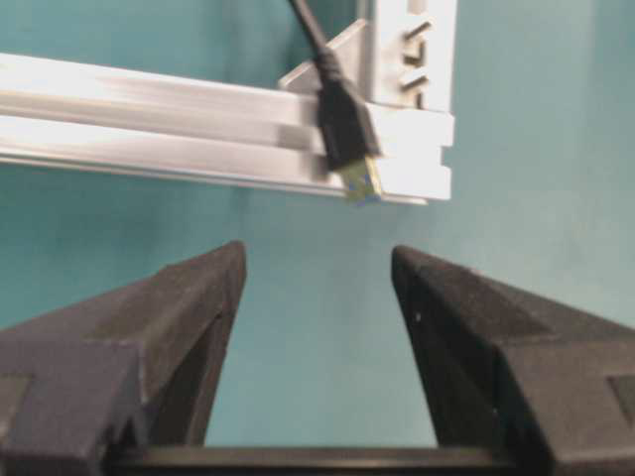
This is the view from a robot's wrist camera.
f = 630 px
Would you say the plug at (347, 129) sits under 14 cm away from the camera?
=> No.
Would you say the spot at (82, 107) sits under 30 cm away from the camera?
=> Yes.
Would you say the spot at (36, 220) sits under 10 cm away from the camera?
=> No.
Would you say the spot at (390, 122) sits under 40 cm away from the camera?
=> Yes.
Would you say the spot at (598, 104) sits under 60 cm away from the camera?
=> Yes.
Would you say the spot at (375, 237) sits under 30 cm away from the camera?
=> Yes.
